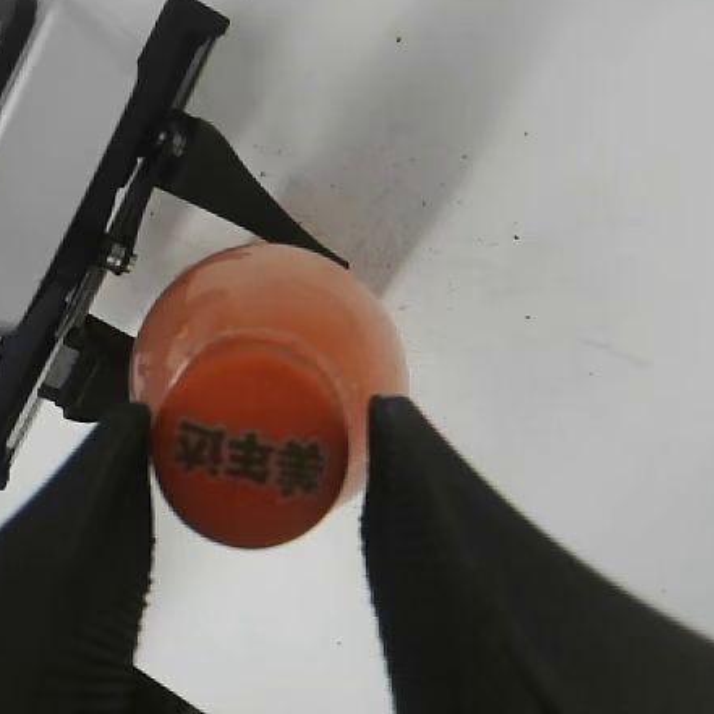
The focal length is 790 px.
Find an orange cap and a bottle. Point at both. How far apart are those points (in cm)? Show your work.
Orange cap: pixel (250, 423), depth ≈ 11.5 cm
Bottle: pixel (263, 353), depth ≈ 11.8 cm
Offset in the image plane ≈ 1.0 cm
Depth offset = 11.8 - 11.5 = 0.3 cm
Total distance = √(offset in the image plane² + depth offset²) = √(1.0² + 0.3²) = 1.0 cm
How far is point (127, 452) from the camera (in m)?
0.10
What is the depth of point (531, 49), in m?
0.33
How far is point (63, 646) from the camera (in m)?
0.07
